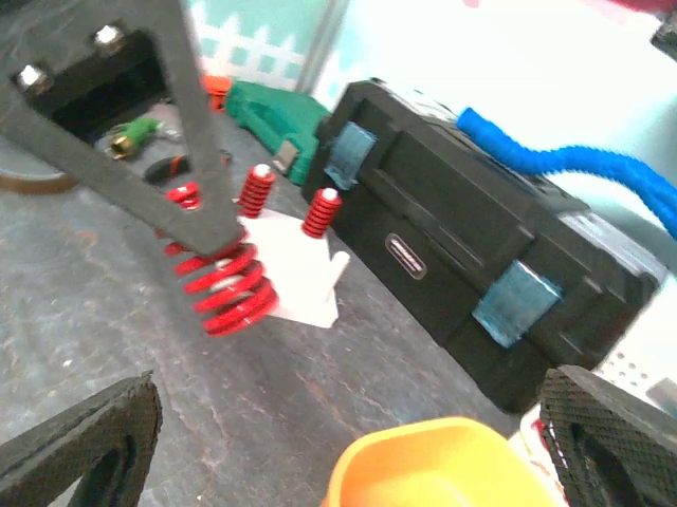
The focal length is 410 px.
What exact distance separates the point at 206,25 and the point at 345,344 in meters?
0.552

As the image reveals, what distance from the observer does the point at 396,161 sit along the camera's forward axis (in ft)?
1.485

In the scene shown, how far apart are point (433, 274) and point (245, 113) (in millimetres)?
413

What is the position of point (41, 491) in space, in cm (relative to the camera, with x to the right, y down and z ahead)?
(-4.4, 3.6, 6.1)

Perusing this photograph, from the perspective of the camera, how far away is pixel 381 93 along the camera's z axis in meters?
0.480

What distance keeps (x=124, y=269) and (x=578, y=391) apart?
0.352m

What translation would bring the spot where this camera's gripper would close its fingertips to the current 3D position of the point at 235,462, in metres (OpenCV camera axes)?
(-0.066, 0.104, 0.169)

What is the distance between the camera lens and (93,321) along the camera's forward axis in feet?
0.976

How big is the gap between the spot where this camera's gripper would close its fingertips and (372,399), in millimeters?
276

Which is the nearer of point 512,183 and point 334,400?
point 334,400

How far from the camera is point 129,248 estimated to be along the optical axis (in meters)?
0.368

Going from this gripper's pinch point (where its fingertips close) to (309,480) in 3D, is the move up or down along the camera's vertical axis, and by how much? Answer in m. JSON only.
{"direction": "down", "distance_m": 0.122}

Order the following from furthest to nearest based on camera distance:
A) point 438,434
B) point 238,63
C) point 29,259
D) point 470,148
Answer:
1. point 238,63
2. point 470,148
3. point 29,259
4. point 438,434

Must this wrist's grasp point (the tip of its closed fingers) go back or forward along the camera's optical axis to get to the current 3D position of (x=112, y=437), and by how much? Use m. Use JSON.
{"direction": "back", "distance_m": 0.018}

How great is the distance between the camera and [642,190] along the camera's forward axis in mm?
406

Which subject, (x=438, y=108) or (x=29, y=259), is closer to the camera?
(x=29, y=259)

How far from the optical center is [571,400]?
8.0cm

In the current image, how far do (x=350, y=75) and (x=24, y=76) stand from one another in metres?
0.726

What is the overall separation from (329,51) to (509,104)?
371mm

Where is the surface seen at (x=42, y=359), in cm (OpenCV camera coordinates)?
(-18.9, 7.0, 26.2)

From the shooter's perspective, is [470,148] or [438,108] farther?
[438,108]

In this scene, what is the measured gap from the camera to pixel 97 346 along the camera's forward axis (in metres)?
0.284

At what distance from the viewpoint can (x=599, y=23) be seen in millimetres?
489

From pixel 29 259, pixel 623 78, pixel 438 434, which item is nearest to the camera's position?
pixel 438 434

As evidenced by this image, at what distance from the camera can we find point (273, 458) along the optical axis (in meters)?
0.277

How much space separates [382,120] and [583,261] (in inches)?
9.86

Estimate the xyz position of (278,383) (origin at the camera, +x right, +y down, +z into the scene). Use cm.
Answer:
(-4.5, 10.5, 32.5)
